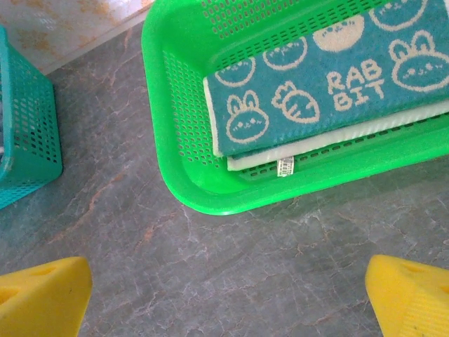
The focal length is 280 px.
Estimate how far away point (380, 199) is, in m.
0.269
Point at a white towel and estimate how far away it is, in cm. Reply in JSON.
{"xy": [351, 135], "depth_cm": 27.7}
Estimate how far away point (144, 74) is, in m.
0.421
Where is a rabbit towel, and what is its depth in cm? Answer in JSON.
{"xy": [316, 98], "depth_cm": 28.9}
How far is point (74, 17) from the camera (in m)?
0.464
